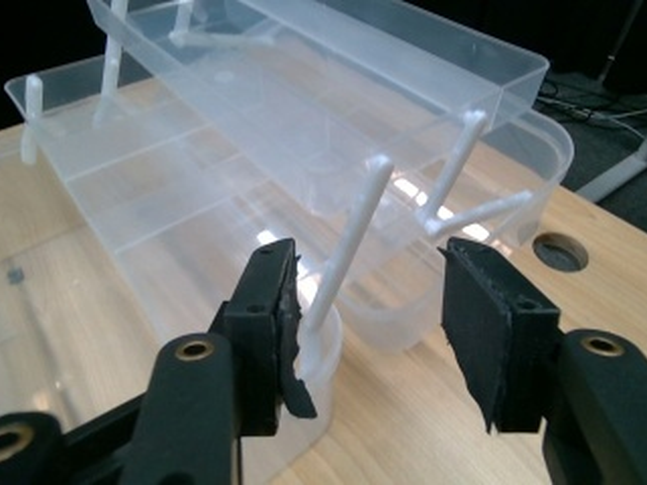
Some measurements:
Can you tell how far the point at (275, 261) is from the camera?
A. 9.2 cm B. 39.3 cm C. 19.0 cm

A

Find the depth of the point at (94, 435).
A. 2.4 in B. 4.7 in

A

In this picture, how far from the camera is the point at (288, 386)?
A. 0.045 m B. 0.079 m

B

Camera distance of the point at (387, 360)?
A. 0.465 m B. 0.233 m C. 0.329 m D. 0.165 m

C

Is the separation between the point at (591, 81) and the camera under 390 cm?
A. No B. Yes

B

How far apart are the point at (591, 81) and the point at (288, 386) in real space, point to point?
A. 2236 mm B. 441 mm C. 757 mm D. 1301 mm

A

